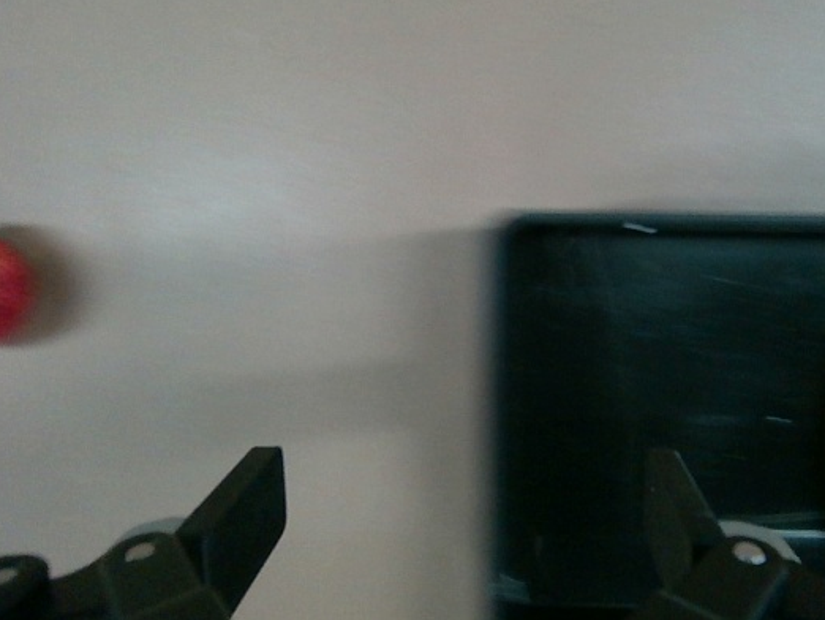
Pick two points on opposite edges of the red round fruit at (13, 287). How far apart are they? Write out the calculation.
Real size ≈ 4.6 cm
Endpoints: (13, 247), (13, 332)
Apparent size = 332 - 247 = 85 px
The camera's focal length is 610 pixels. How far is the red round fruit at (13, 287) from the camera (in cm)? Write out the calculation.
Distance from the camera = focal length · real size / apparent size = 610 · 4.6 / 85 = 33.0 cm
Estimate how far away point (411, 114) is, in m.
0.331
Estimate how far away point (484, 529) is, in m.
0.351
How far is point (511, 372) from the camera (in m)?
0.341
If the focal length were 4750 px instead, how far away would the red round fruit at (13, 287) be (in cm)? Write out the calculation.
Distance from the camera = focal length · real size / apparent size = 4750 · 4.6 / 85 = 257.1 cm
